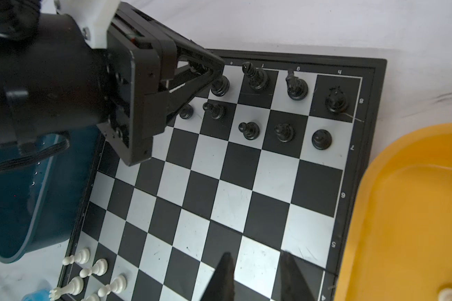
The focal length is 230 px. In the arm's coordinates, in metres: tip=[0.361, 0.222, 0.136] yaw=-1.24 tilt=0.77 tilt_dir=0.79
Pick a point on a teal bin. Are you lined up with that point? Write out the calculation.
Teal bin: pixel (21, 205)
Spot straight below the gripper: (302, 225)
Offset right in the picture ≈ -0.435 m
Offset up in the picture ≈ 0.001 m
Picture right, in the arm's axes = (cos(yaw), sin(yaw)) = (cos(-1.24), sin(-1.24)) = (0.325, -0.946)
Picture up, in the arm's axes = (-sin(yaw), cos(yaw)) = (0.946, 0.325)
Move = offset right × picture right + offset up × picture up = -0.435 × (0.325, -0.946) + 0.001 × (0.946, 0.325) = (-0.140, 0.412) m
New position = tip + move = (0.361, 0.222) + (-0.140, 0.412) = (0.221, 0.634) m
Distance to move = √((-0.140)² + 0.412²) = 0.435 m
Lined up (within 0.02 m)? 0.435 ≥ 0.02, so no
